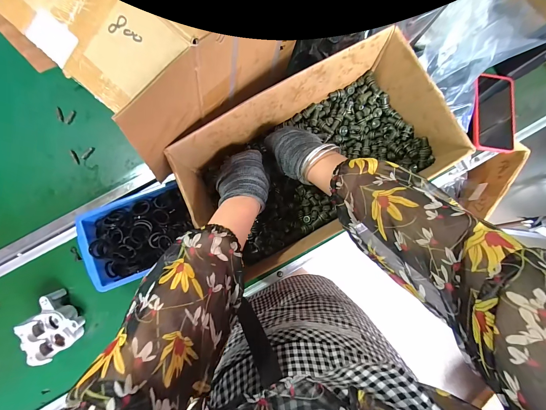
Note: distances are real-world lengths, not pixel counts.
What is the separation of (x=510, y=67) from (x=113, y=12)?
0.703 meters

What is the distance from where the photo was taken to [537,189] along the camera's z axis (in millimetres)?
1350

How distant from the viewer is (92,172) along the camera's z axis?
0.496 m

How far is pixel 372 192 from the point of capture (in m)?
0.283

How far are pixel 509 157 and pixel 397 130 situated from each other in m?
0.677

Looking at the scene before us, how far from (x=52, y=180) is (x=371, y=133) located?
1.990 ft

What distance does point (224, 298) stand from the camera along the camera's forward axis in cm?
25.8

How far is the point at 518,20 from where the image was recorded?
418 mm

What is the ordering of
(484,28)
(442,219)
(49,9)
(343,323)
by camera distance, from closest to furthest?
(442,219) → (49,9) → (343,323) → (484,28)

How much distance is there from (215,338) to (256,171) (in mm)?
219

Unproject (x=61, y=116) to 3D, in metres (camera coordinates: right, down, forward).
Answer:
(-0.413, -0.172, 0.501)

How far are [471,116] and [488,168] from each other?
507 millimetres

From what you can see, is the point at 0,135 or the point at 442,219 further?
the point at 0,135

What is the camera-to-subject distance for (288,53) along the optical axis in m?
0.472

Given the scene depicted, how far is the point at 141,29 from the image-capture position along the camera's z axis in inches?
10.61

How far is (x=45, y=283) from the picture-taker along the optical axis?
48.4 cm

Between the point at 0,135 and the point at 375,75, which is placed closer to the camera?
the point at 375,75

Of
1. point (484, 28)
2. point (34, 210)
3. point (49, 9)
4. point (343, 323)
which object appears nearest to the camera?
point (49, 9)

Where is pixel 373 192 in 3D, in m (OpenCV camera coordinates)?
(0.111, -0.013, 0.282)

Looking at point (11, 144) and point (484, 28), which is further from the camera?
point (11, 144)

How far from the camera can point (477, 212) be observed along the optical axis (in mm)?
818

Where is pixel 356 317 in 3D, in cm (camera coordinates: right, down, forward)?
(14.1, 19.1, 43.5)

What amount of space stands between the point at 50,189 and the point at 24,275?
6.55 inches
